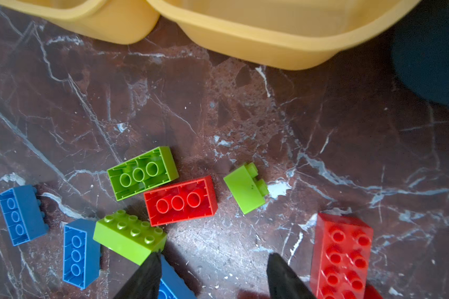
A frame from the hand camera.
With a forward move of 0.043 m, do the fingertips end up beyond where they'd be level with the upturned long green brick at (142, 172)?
No.

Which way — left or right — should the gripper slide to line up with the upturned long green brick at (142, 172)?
left

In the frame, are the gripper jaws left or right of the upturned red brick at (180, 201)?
right

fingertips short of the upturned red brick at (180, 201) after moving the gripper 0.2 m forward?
No.

